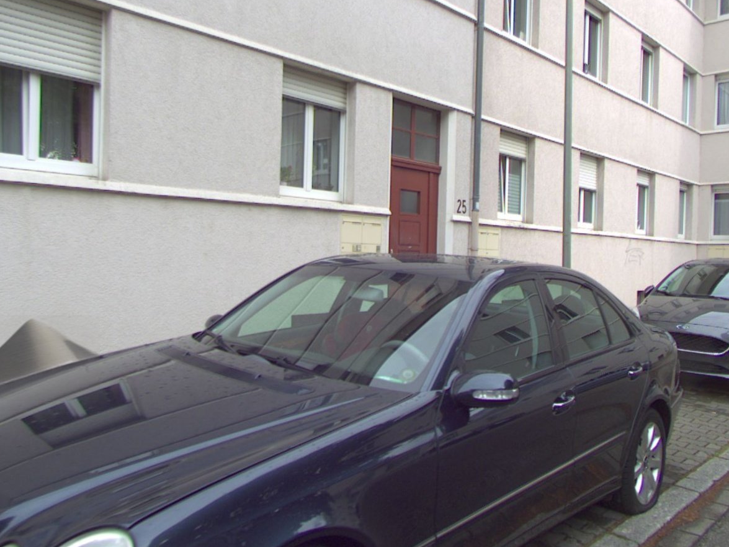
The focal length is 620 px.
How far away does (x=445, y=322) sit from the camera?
4.64 metres

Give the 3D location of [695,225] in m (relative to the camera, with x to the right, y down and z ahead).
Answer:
(9.17, -1.30, 17.87)

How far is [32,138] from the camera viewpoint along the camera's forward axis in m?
5.08

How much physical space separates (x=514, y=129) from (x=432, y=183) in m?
2.56

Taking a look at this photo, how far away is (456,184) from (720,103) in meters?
12.6

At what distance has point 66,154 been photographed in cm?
567

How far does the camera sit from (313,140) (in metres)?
7.44

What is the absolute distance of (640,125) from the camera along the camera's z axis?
14.6m

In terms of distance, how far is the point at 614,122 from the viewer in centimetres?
1357

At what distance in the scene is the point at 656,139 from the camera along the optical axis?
50.6 ft

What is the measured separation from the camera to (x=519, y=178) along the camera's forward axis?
37.3 ft

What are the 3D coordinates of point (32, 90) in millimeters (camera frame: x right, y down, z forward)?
(-2862, -1511, 5083)

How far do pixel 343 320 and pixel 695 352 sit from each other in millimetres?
4931

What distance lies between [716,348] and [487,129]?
15.2 feet

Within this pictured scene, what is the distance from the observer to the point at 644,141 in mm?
14794

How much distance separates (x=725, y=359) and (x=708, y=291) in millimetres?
2502

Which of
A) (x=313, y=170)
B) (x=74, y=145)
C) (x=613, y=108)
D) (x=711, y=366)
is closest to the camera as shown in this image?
(x=74, y=145)

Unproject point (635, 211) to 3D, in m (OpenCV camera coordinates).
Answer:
(6.16, -1.37, 14.57)

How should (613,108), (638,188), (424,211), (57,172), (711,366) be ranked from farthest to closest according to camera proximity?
(638,188) → (613,108) → (424,211) → (711,366) → (57,172)

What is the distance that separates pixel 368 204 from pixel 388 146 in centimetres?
84

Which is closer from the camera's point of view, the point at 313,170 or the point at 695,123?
the point at 313,170

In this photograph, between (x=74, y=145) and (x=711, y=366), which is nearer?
(x=74, y=145)

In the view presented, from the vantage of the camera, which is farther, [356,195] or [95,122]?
[356,195]
